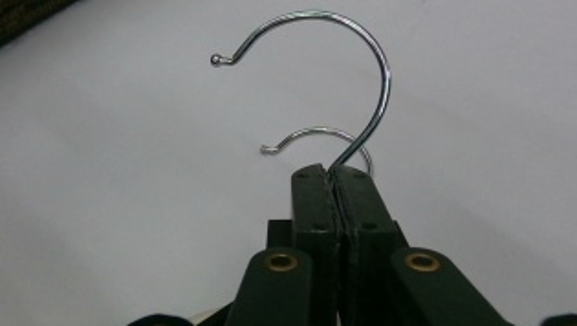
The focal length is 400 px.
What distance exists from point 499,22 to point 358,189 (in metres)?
0.182

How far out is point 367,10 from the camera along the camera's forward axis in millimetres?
239

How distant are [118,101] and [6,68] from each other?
0.279 ft

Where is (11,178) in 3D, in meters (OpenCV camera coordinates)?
(-0.135, 0.008, 0.195)

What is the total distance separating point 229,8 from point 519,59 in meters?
0.169

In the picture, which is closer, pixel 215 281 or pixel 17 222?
pixel 215 281

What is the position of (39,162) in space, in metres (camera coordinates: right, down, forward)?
(-0.124, 0.000, 0.199)

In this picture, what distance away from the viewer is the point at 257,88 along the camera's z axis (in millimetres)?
211

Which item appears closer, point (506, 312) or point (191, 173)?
point (506, 312)

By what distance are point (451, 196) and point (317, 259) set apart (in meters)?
0.106

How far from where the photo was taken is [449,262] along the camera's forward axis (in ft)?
0.235

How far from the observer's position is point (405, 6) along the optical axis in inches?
9.34

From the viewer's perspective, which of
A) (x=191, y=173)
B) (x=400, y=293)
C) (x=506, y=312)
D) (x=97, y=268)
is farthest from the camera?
(x=191, y=173)

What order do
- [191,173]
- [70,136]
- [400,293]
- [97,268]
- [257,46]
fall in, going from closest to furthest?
[400,293] < [97,268] < [191,173] < [70,136] < [257,46]

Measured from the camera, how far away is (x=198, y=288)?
0.504ft

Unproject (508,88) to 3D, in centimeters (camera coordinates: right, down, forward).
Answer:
(10.8, -3.6, 19.4)

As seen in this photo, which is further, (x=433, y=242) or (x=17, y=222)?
(x=17, y=222)

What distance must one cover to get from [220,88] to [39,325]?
134 millimetres

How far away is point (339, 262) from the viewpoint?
84mm

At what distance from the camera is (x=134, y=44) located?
0.243m

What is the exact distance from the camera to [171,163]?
0.189 m

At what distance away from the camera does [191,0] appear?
0.263 m

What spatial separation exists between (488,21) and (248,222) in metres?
0.175
